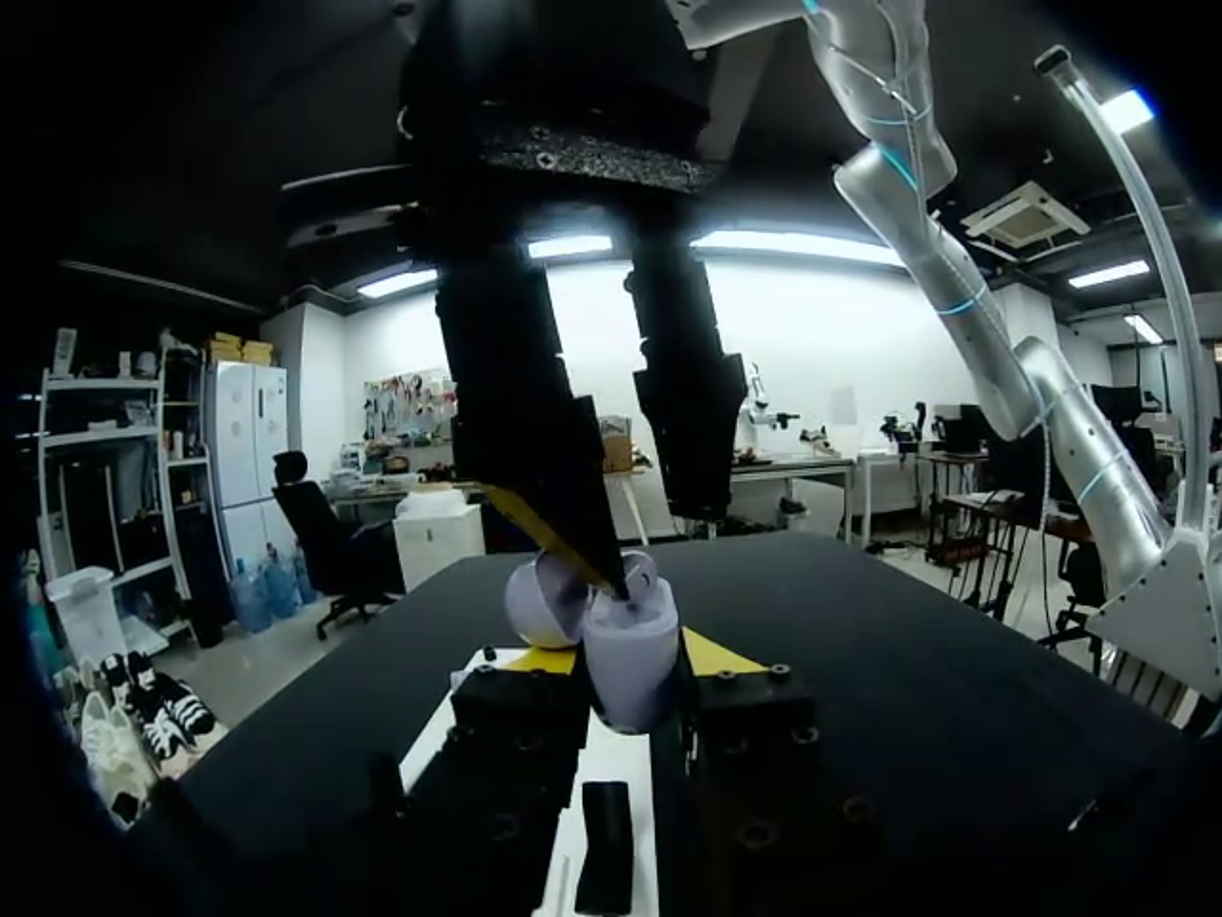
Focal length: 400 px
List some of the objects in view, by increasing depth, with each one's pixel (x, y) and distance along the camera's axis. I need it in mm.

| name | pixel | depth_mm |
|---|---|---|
| black office chair | [356, 564] | 1821 |
| white plastic bin | [438, 530] | 2022 |
| cardboard box | [613, 430] | 2504 |

